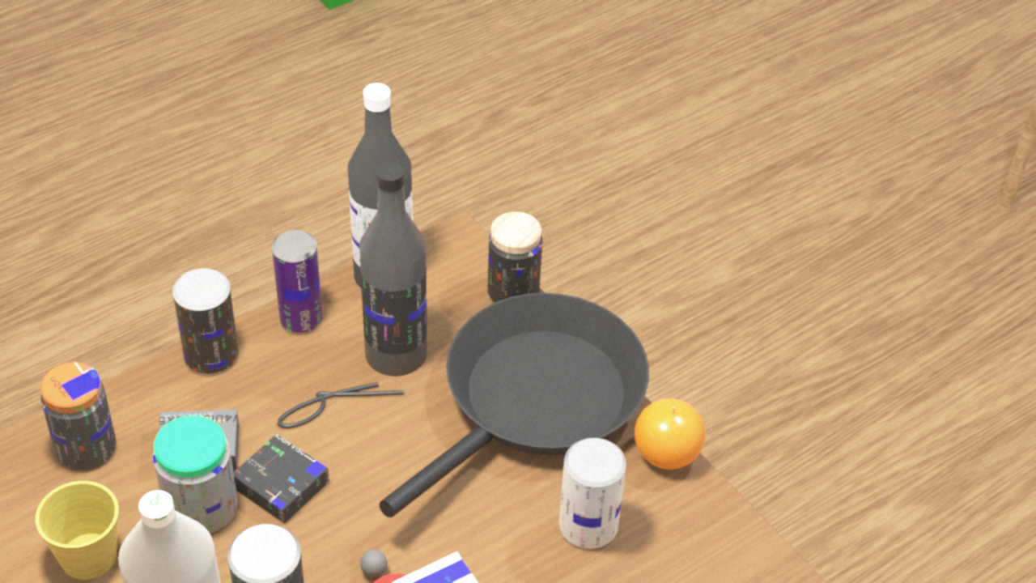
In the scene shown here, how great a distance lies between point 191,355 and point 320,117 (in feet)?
5.93

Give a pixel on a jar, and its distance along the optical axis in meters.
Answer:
(197, 470), 1.793 meters

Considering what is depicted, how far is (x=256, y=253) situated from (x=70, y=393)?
1620mm

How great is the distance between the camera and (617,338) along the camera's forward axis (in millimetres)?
2059

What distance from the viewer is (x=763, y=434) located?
125.46 inches

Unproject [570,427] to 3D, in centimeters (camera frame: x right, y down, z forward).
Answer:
(6.1, 15.9, 199.3)

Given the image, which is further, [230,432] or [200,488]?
[230,432]

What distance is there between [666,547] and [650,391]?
136.9cm

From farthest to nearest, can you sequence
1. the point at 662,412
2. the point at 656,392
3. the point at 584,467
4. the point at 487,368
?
the point at 656,392 → the point at 487,368 → the point at 662,412 → the point at 584,467

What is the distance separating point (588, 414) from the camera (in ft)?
6.59

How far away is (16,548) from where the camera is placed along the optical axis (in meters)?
1.86

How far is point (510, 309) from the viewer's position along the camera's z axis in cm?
207.8

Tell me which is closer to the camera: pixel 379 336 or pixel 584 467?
pixel 584 467

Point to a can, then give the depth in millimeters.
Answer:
(592,492), 1801 millimeters

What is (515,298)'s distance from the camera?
2.08 metres

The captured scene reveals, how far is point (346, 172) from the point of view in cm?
364.1

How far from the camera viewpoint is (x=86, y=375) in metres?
1.88

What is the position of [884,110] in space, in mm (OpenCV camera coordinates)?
(827, -409, 3834)

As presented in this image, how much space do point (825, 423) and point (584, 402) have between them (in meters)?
1.30
